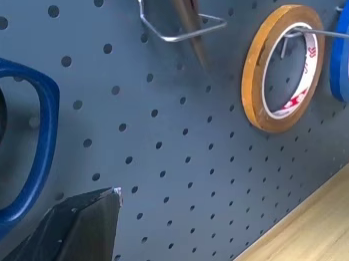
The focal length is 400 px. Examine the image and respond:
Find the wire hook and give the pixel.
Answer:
[174,38]

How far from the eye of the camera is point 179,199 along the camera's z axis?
0.302m

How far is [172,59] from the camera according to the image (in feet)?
0.814

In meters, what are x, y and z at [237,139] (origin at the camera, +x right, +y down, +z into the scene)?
(0.052, 0.008, 0.323)

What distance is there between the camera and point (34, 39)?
0.192 m

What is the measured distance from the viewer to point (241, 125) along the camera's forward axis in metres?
0.320

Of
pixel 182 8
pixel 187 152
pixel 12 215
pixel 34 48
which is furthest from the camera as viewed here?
pixel 187 152

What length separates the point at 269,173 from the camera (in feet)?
1.240

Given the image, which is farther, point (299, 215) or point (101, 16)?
point (299, 215)

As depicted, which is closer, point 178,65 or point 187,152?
point 178,65

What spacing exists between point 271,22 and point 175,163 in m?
0.124

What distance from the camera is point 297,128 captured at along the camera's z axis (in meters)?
0.381

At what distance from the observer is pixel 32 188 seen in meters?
0.169

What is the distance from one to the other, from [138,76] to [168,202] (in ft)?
0.343

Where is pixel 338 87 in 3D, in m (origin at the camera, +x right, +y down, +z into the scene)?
(0.153, -0.041, 0.361)

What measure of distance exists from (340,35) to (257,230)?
8.23 inches

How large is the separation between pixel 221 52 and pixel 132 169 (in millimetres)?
100

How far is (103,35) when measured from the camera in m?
0.212
